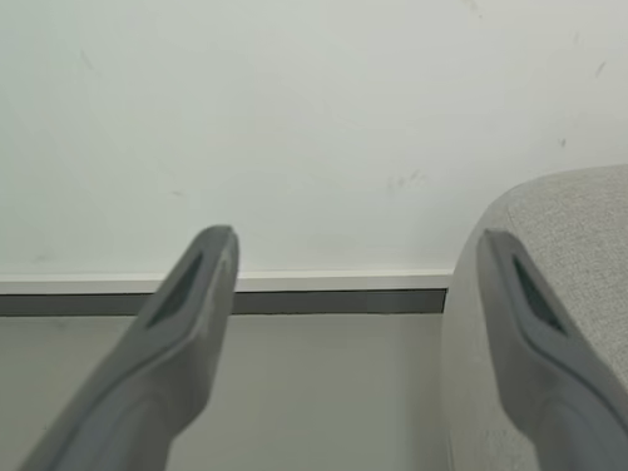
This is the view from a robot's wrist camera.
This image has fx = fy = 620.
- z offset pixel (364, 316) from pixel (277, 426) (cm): 15
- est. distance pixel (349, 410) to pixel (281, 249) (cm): 23
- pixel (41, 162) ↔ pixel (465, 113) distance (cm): 53
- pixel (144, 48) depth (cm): 70
